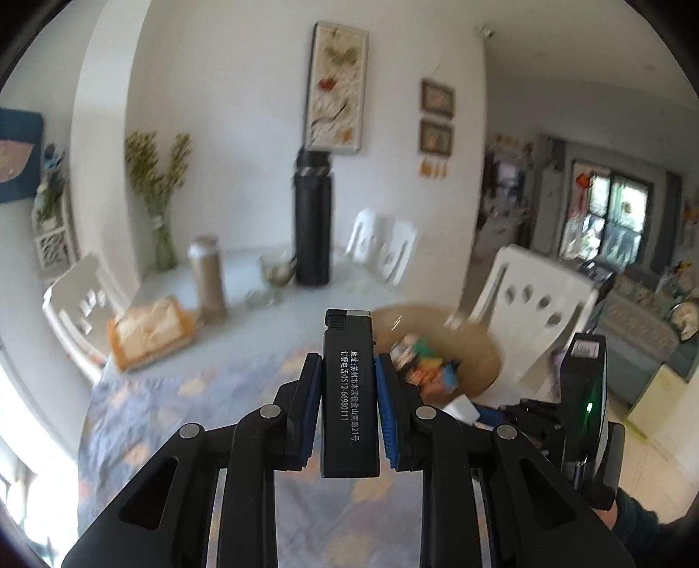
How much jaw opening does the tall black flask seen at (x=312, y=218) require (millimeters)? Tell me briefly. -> The tall black flask seen at (x=312, y=218) measures 103 mm across.
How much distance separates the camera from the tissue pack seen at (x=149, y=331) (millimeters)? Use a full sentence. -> The depth of the tissue pack seen at (x=149, y=331) is 419 mm.
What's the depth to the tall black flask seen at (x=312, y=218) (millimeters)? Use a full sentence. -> From where the picture was taken, the tall black flask seen at (x=312, y=218) is about 676 mm away.
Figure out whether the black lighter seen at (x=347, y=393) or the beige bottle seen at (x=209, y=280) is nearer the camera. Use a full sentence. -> Of the beige bottle seen at (x=209, y=280) and the black lighter seen at (x=347, y=393), nearest the camera position is the black lighter.
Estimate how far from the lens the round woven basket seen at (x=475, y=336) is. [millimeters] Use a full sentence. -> The camera sees the round woven basket seen at (x=475, y=336) at a depth of 476 mm.
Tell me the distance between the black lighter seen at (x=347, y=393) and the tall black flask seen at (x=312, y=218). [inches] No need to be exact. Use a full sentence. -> The straight-line distance between the black lighter seen at (x=347, y=393) and the tall black flask seen at (x=312, y=218) is 24 in.
